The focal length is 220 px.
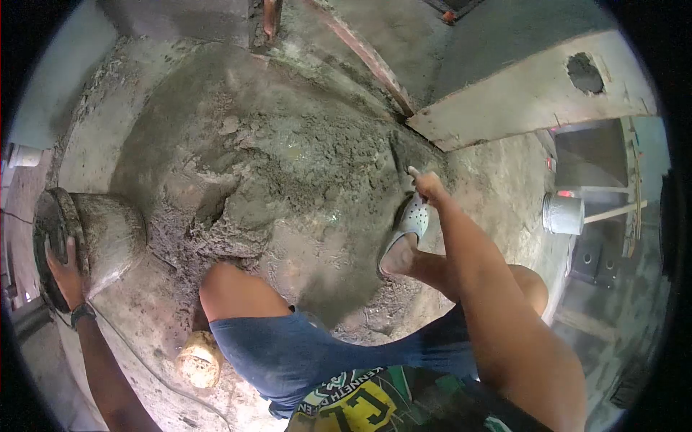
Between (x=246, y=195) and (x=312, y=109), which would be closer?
(x=246, y=195)

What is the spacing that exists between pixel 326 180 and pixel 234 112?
364 millimetres

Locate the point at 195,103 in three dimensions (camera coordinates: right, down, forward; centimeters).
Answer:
(-46.9, -40.2, 54.0)

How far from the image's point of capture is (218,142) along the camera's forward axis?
559mm

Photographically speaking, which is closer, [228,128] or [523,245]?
[228,128]

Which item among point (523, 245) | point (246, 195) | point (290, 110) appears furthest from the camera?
point (523, 245)

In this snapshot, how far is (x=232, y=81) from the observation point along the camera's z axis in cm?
56.0

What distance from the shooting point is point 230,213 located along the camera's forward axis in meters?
0.515

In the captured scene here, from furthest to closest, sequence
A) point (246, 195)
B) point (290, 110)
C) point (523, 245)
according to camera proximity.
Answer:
1. point (523, 245)
2. point (290, 110)
3. point (246, 195)

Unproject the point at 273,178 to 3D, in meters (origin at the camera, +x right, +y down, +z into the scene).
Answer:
(-0.181, -0.130, 0.600)

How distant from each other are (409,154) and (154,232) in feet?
2.954

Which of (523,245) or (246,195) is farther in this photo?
(523,245)

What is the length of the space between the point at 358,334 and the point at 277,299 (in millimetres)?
459

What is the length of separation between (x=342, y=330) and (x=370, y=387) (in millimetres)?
500

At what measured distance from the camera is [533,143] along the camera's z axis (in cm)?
108.5

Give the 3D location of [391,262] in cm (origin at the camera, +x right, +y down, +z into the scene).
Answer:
(16.8, 11.7, 67.0)

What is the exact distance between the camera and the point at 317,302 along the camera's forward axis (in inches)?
27.18

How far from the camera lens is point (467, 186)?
0.866 metres

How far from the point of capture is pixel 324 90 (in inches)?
25.29

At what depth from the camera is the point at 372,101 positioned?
705 millimetres

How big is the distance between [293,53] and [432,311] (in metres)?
1.199

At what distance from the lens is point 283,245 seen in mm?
653

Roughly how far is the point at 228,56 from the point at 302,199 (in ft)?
1.990
